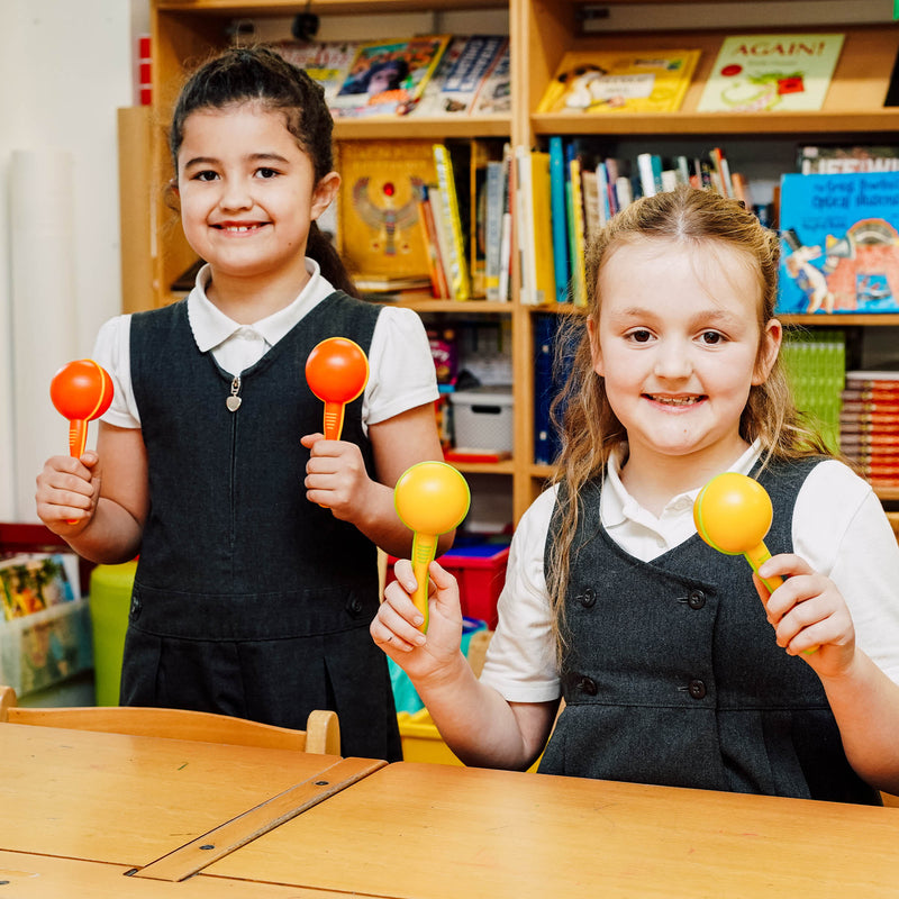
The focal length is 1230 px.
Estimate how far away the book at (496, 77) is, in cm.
296.5
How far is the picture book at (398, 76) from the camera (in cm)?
308.2
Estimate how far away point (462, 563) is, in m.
2.926
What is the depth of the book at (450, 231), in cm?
295.9
